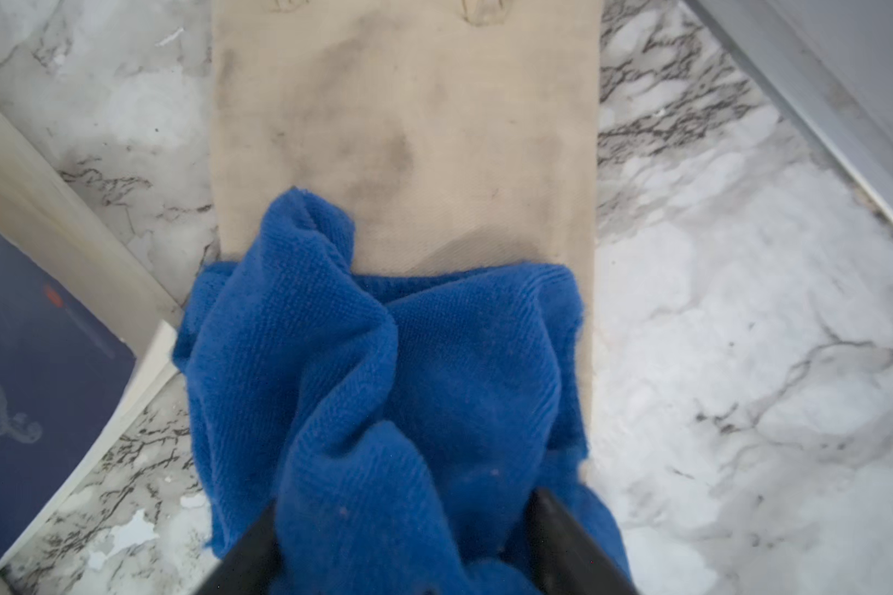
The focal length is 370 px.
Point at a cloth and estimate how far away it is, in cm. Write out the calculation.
Pixel: (408, 98)
Opposite edges: (212, 183), (594, 195)
Size in pixels = √((594 − 212)² + (195 − 183)²) = 382 px
Actual size ≈ 13.5 cm
Depth = focal length × actual size ÷ size in pixels = 370 × 13.5 ÷ 382 = 13.1 cm
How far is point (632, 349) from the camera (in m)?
0.136
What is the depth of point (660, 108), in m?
0.135
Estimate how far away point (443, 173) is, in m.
0.126
